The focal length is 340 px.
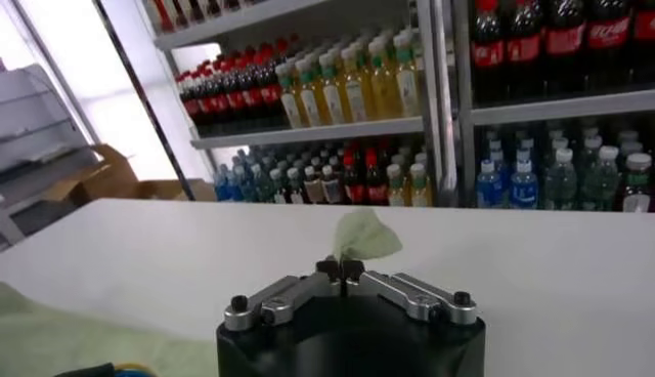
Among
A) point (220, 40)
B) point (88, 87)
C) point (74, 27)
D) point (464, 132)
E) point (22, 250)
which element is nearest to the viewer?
point (22, 250)

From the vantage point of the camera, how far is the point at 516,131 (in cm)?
97.4

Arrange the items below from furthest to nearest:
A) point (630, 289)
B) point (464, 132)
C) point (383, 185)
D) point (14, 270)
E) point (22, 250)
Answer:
point (383, 185), point (464, 132), point (22, 250), point (14, 270), point (630, 289)

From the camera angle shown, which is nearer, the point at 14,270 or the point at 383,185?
the point at 14,270

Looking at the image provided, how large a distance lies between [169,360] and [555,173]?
870mm

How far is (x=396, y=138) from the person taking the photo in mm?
1124

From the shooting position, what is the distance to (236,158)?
142.8cm

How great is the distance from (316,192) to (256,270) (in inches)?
30.42

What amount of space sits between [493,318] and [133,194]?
2960mm

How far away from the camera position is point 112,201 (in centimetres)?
69.1

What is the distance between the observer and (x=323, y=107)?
3.283ft

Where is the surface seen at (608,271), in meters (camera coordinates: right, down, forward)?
(0.211, 0.060, 0.257)

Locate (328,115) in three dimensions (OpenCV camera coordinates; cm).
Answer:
(-1.0, -22.9, 100.9)

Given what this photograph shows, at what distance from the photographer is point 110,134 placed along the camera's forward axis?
265.6 centimetres

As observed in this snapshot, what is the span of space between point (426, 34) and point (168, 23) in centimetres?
89.5

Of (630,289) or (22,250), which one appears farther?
(22,250)

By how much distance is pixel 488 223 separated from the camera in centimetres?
33.7

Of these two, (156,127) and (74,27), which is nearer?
(156,127)

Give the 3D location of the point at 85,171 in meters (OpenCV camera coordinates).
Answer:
(-1.907, -0.163, 2.608)

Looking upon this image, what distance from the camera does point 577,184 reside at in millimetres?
816

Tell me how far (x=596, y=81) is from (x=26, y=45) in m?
3.404

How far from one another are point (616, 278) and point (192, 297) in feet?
1.242

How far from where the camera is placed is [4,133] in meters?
2.461
